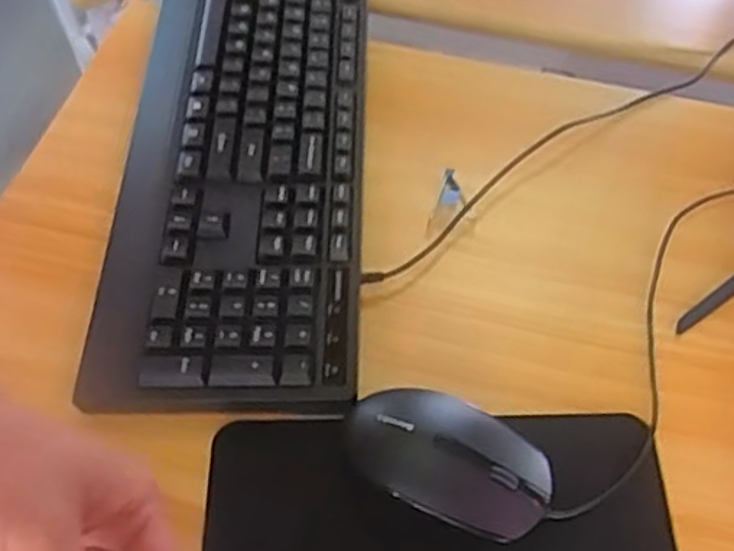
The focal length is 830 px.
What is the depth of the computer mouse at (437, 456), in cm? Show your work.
Opposite edges: (352, 408), (549, 513)
Real size ≈ 11.5 cm
Apparent size = sqrt((549 - 352)^2 + (513 - 408)^2) = 223 px
Distance from the camera = focal length * real size / apparent size = 830 * 11.5 / 223 = 42.8 cm
